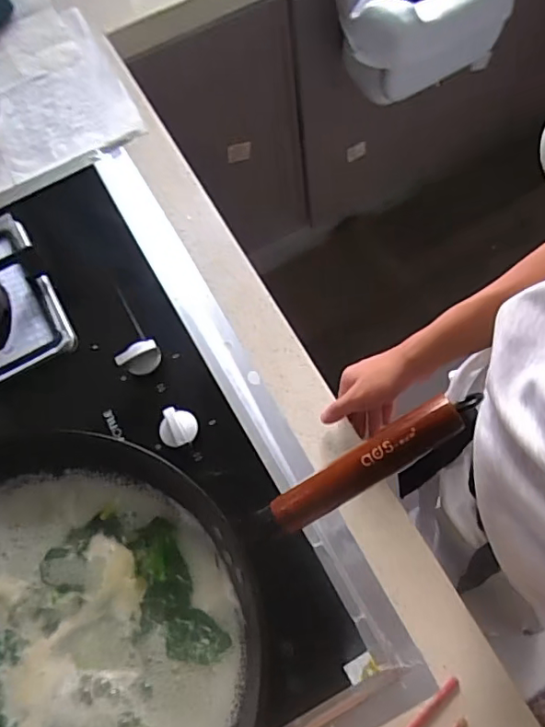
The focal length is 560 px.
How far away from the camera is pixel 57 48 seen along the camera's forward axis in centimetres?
87.1

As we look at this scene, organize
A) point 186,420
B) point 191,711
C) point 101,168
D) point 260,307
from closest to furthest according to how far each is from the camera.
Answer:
point 191,711
point 186,420
point 260,307
point 101,168

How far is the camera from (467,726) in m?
0.47

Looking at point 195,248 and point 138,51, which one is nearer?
point 195,248

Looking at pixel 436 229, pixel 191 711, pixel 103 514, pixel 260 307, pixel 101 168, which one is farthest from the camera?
pixel 436 229

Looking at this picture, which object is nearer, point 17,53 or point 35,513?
point 35,513

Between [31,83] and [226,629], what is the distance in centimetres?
77.7

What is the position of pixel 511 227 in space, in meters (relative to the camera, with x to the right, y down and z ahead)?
(0.754, -0.415, 1.721)

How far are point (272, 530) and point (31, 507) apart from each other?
0.22m

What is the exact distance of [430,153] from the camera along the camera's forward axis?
5.119 feet

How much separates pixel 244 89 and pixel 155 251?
1.804 feet

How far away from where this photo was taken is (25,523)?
1.557 feet

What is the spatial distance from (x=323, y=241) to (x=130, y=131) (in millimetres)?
949

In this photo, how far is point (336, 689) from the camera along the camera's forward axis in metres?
0.49

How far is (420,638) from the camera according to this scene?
0.51 metres

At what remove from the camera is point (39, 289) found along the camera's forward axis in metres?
0.71

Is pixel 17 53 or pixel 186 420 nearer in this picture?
pixel 186 420

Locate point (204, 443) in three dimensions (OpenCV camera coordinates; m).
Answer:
(-0.070, 0.090, 0.607)

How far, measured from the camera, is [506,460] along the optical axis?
1.310 ft

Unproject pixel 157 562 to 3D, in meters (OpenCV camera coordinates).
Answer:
(-0.092, 0.166, 0.452)

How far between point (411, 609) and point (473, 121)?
1.44 meters

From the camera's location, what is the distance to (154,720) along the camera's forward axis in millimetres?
406

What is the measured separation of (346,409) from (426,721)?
0.31 m
